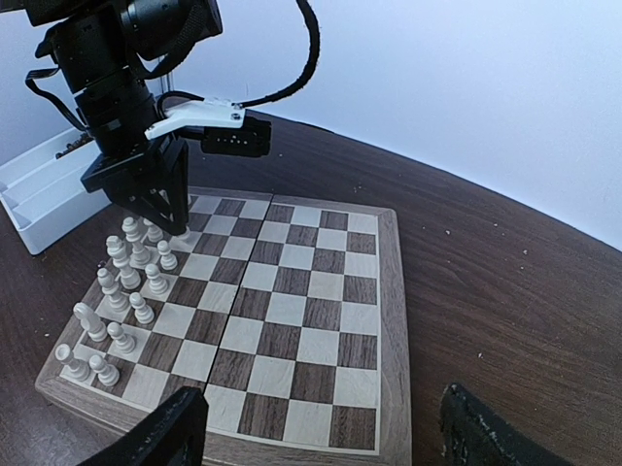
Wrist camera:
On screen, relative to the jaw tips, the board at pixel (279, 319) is higher.
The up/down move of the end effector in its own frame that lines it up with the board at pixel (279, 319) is 0.079 metres down.
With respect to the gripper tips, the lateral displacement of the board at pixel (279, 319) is 0.031 metres left.
